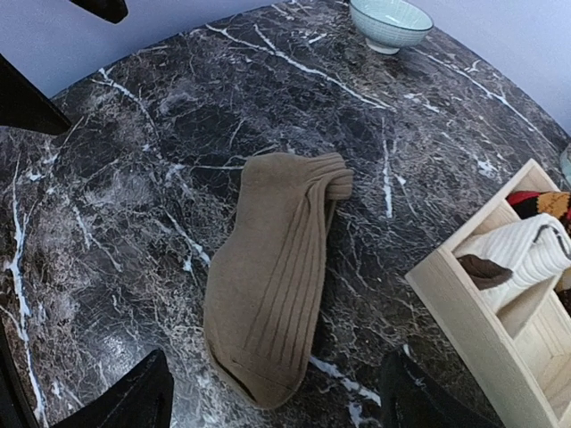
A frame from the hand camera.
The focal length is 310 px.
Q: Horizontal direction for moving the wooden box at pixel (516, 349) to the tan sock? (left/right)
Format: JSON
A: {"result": "left"}
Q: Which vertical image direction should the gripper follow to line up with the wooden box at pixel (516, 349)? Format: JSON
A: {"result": "down"}
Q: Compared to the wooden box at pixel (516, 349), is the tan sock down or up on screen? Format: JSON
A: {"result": "up"}
